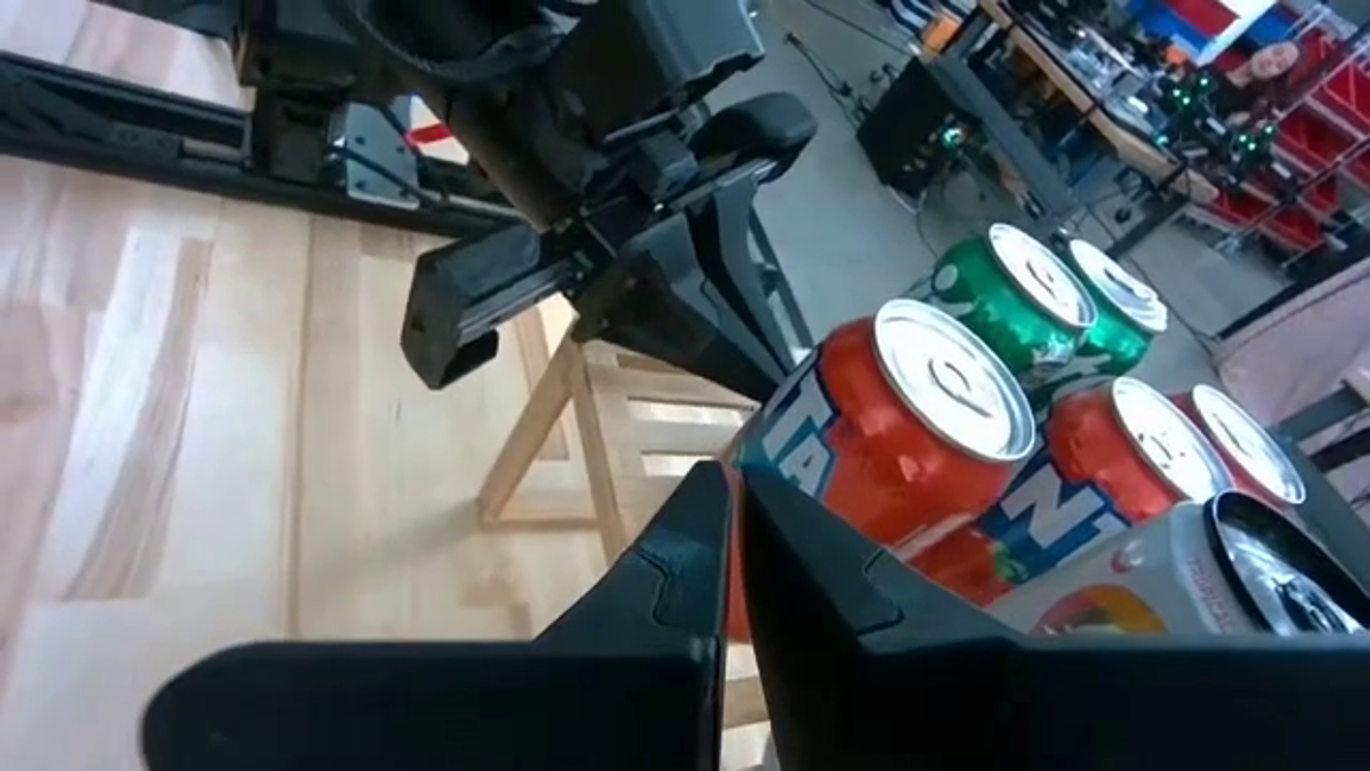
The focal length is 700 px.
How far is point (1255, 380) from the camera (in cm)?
375.6
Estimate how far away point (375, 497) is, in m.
0.392
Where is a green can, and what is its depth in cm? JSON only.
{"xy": [1000, 285], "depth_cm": 25.8}
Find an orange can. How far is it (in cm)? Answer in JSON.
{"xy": [895, 431], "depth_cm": 17.2}
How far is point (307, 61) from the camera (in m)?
0.411
